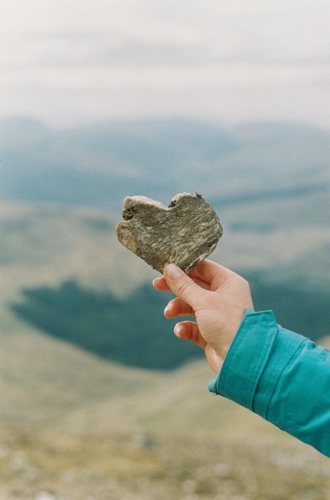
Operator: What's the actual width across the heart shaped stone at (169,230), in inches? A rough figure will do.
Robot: Close to 5 in.
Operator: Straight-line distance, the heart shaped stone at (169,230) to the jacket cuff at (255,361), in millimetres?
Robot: I get 321 mm.
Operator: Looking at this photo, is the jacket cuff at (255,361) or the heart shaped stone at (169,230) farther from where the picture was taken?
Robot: The heart shaped stone is further.
